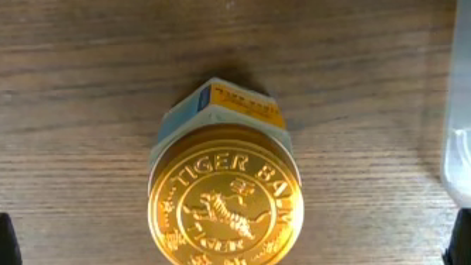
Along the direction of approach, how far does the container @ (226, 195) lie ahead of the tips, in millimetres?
about 15 mm
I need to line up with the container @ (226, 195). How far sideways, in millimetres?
left: 2 mm
